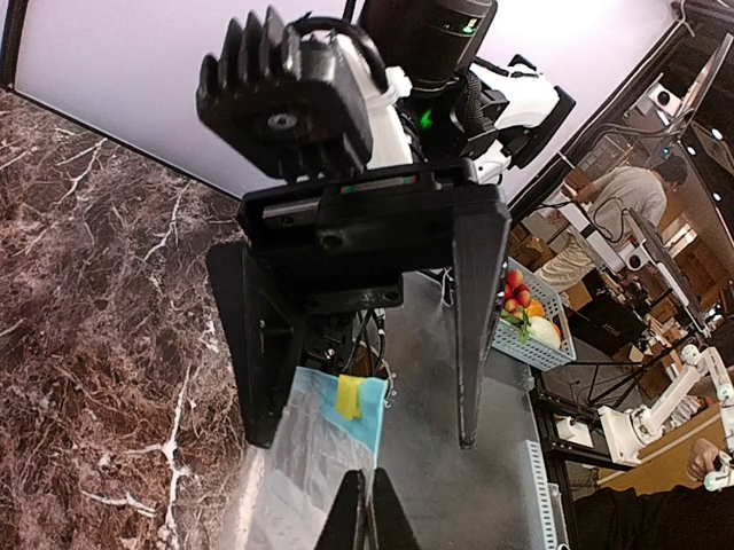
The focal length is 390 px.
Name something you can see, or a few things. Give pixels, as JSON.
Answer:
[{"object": "yellow slider", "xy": [348, 397]}]

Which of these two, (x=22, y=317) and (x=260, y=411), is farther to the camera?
(x=22, y=317)

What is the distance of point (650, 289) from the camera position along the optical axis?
3551mm

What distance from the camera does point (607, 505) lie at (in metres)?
0.692

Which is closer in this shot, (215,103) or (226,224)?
(215,103)

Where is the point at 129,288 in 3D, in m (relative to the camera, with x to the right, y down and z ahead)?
(-0.270, 0.014, 0.413)

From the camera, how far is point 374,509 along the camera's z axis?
0.071 meters

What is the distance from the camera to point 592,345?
3204 millimetres

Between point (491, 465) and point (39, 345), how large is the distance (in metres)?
0.626

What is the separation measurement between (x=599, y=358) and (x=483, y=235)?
3.780 metres

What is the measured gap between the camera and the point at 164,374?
1.234 feet

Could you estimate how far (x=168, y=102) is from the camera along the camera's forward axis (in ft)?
1.863

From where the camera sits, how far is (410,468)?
466 millimetres

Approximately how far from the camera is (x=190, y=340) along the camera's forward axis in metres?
0.420

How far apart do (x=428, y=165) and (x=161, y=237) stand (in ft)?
1.479

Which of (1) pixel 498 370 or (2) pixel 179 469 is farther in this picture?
(1) pixel 498 370

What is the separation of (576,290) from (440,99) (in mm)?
3493

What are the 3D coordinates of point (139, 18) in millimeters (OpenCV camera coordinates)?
(-353, -418, 475)
